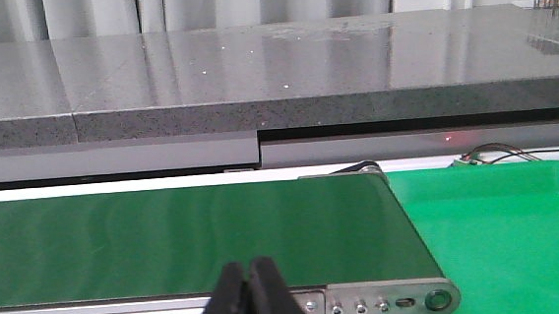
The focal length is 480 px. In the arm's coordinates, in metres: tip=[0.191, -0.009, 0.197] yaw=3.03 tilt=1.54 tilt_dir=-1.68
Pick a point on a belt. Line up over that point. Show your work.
Belt: at (177, 230)
Going straight down, the gripper lands: below the picture
Error right in the picture ≈ -0.061 m
Error up in the picture ≈ 0.230 m
Picture right, in the arm's axes = (cos(yaw), sin(yaw)) = (cos(3.03), sin(3.03)) = (-0.994, 0.111)
Picture up, in the arm's axes = (-sin(yaw), cos(yaw)) = (-0.111, -0.994)
Move = error right × picture right + error up × picture up = -0.061 × (-0.994, 0.111) + 0.230 × (-0.111, -0.994) = (0.035, -0.235) m
Goal = tip + move = (0.191, -0.009) + (0.035, -0.235) = (0.226, -0.244) m
Distance to move = √(0.035² + (-0.235)²) = 0.238 m
Lined up already (within 0.02 m)? 0.238 ≥ 0.02, so no
